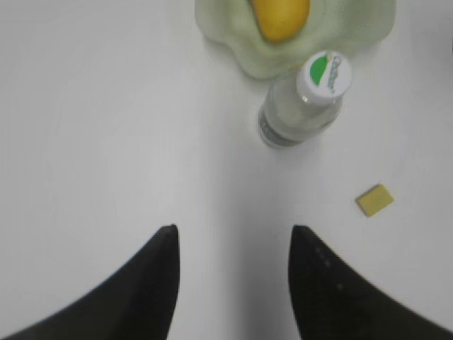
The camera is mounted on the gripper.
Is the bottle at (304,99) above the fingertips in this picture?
Yes.
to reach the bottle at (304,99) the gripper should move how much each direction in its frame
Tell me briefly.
50 millimetres to the right, 24 millimetres up and 136 millimetres forward to get there.
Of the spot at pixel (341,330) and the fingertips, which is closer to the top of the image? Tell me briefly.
The fingertips are closer to the top edge than the spot at pixel (341,330).
